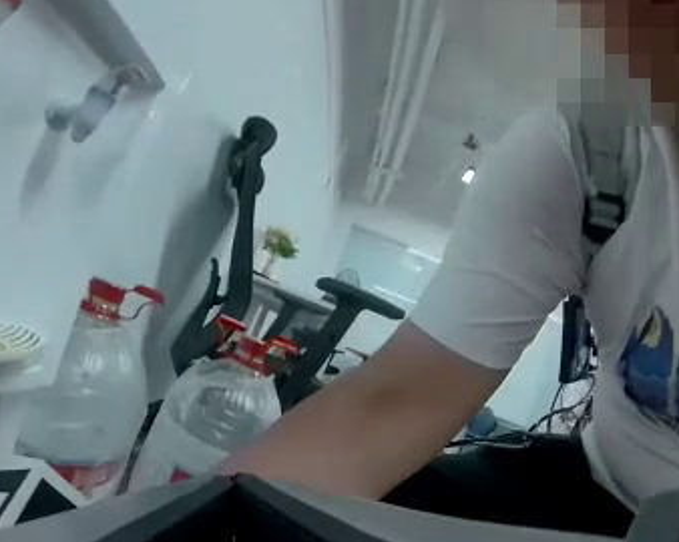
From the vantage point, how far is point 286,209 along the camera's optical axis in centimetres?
192.5

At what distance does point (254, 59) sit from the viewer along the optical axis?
0.963 meters

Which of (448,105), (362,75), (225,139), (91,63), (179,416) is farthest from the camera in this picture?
(448,105)

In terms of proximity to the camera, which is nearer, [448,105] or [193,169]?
[193,169]

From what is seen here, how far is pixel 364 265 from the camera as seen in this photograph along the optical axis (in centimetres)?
425.3

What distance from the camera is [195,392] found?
17.82 inches

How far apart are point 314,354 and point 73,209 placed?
2.062 feet

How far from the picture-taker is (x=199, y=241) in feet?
3.244

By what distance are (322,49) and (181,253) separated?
59.05 inches

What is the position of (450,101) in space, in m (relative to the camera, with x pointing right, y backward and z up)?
(1.308, -3.360, 1.872)

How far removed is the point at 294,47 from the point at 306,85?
0.320 meters

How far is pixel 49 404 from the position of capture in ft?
0.812

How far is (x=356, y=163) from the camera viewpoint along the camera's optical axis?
3934mm

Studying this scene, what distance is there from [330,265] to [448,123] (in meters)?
2.258

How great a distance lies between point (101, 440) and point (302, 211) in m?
2.158

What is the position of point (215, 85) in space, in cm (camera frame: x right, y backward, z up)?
(-32.5, -79.8, 56.7)

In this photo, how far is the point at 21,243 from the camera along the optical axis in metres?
0.157

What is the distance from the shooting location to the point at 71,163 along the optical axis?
0.620ft

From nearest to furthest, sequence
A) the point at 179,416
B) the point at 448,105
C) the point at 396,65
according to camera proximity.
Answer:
the point at 179,416 < the point at 396,65 < the point at 448,105

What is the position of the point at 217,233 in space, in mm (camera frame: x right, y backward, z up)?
(-462, -1120, 156)

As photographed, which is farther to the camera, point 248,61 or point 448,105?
point 448,105

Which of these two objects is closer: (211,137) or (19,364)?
(19,364)

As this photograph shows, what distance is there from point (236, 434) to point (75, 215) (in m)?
0.429
